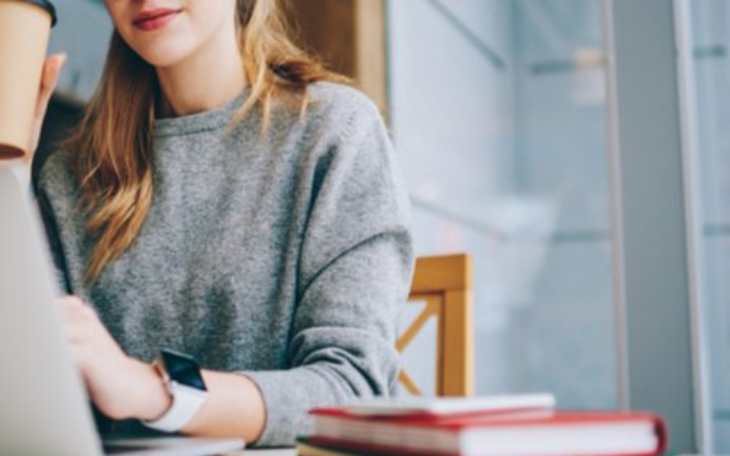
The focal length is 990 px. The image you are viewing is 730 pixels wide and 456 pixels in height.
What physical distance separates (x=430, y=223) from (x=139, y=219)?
1571 millimetres

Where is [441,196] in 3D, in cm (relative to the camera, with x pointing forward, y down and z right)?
(280, -9, 21)

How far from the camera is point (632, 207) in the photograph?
8.43 feet

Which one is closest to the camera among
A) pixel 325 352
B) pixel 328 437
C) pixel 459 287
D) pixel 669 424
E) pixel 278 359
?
pixel 328 437

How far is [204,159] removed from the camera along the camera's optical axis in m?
1.32

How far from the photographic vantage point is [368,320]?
1043mm

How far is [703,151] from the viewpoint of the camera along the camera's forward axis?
100 inches

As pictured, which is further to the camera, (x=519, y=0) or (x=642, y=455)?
(x=519, y=0)

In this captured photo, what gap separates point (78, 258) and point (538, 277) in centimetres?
161

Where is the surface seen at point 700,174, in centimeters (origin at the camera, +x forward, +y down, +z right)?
(254, -14, 84)

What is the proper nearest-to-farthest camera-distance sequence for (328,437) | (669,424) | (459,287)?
(328,437), (459,287), (669,424)

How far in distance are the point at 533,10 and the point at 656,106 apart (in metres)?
0.44

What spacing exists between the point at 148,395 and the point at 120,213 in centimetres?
56

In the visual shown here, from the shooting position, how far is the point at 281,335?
1180 mm

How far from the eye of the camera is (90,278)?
1275 millimetres

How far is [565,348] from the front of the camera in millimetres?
2619

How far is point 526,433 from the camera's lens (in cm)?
59

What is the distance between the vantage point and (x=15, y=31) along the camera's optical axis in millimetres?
828

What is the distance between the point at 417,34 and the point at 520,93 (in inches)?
13.6

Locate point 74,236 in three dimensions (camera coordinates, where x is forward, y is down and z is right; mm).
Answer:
(1319, 12, -394)

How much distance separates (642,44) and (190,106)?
1.60 meters

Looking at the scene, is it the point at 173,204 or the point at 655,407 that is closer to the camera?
the point at 173,204

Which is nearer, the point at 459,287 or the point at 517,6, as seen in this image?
the point at 459,287
